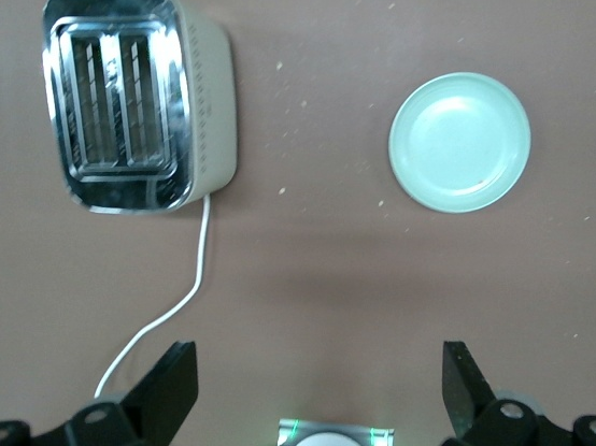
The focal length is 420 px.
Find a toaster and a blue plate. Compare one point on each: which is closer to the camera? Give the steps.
Toaster: pixel (137, 65), depth ≈ 45.4 cm
Blue plate: pixel (459, 134), depth ≈ 60.5 cm
Compare the depths: 45.4 < 60.5
Closer to the camera: toaster
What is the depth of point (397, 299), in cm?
65.7
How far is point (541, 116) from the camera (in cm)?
60.2
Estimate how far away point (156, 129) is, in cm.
45.7
